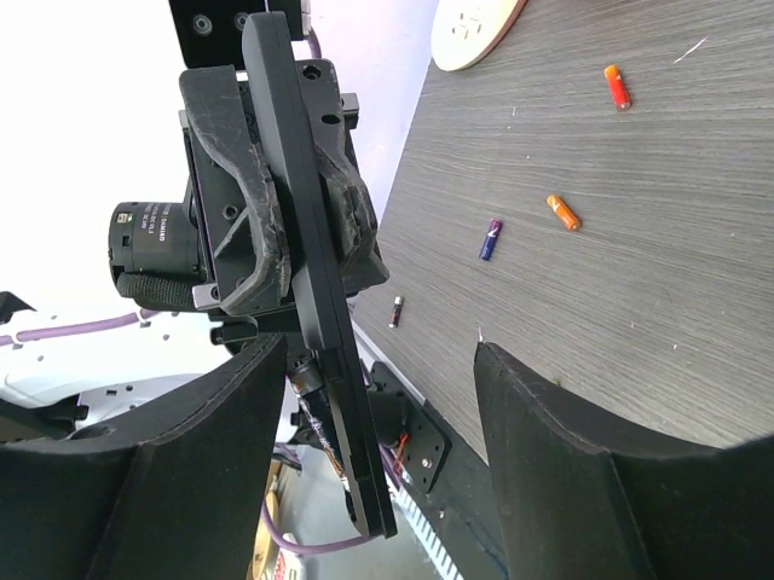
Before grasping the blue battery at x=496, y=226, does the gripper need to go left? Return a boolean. False
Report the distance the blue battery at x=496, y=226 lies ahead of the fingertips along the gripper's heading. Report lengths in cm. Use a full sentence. The gripper's remaining advance to be level with the blue battery at x=496, y=226 is 27.9 centimeters.
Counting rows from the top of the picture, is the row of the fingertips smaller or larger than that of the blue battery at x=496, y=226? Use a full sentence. The row number is larger for the fingertips.
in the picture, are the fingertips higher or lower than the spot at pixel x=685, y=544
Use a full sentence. The fingertips are higher in the picture.
